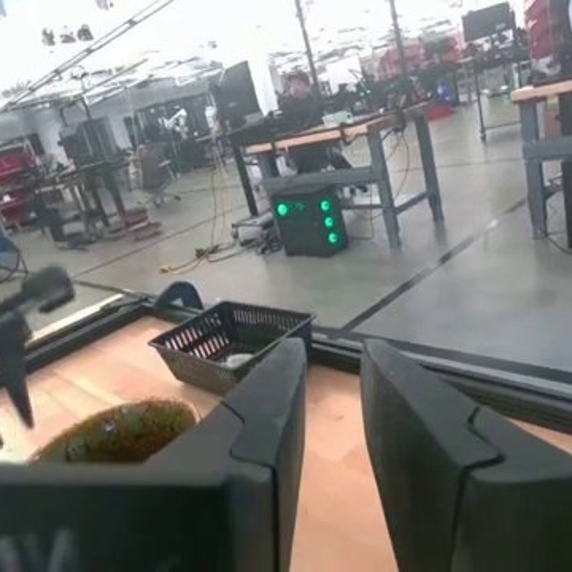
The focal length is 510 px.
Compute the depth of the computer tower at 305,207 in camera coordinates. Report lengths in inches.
150.9 inches.
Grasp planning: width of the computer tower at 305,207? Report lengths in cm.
51.6 centimeters
